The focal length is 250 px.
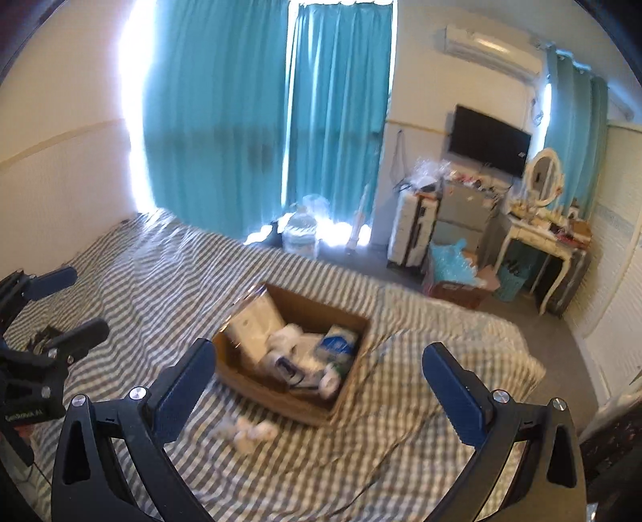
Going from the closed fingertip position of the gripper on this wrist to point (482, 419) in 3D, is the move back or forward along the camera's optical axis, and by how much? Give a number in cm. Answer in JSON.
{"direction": "back", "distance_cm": 7.3}

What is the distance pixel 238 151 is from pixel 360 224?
4.103ft

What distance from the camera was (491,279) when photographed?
55.55 inches

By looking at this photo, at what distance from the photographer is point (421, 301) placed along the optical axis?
24.18 inches

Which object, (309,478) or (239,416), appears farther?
(239,416)

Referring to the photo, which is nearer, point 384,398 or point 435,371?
point 435,371

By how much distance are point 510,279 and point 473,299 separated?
0.536m

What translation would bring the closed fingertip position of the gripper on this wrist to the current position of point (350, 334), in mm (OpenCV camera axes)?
(53, 81, 306)

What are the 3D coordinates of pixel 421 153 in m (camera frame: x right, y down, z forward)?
(0.838, -0.959, 1.774)

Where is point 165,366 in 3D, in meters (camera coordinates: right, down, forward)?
(-0.300, 0.188, 0.384)

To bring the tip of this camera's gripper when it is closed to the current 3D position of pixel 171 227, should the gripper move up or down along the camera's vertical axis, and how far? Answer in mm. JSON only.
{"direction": "up", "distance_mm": 195}

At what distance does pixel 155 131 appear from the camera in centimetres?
90.2

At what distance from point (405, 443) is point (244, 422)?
26.4 cm

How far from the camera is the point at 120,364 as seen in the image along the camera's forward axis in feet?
1.151

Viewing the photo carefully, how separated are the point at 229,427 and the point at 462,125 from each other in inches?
86.07

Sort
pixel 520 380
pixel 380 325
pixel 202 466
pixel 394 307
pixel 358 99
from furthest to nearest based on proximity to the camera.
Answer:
pixel 358 99
pixel 394 307
pixel 380 325
pixel 520 380
pixel 202 466

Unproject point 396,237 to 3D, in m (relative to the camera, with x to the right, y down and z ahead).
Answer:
(0.588, -0.246, 1.842)

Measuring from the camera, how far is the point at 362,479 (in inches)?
10.53

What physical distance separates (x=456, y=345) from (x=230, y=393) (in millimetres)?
431

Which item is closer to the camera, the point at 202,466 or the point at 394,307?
the point at 202,466

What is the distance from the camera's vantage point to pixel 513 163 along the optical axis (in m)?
1.434

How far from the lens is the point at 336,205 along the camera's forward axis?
232.4cm

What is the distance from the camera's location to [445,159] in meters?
1.712

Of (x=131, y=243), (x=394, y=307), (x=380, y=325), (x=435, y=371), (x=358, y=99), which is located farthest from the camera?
(x=358, y=99)

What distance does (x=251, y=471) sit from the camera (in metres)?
0.274

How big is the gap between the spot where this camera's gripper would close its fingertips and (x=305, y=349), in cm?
30.7

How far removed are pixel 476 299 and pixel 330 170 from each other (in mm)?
1654
